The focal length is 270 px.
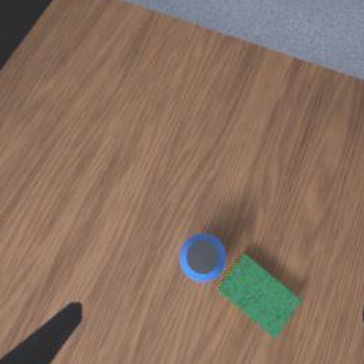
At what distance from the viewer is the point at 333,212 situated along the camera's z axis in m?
0.38

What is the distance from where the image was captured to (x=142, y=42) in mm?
483

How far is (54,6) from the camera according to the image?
20.49 inches

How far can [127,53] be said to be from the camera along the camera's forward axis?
0.48 m

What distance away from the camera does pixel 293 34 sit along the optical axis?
1180 millimetres

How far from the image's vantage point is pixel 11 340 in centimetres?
36.9

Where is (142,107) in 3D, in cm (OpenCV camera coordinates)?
(-6.2, -12.4, 44.8)

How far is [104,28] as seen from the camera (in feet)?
1.64

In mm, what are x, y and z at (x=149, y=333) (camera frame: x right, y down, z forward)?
(-40, 194, 356)

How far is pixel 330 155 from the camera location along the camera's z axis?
1.312 feet

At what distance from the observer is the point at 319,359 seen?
33.1 cm
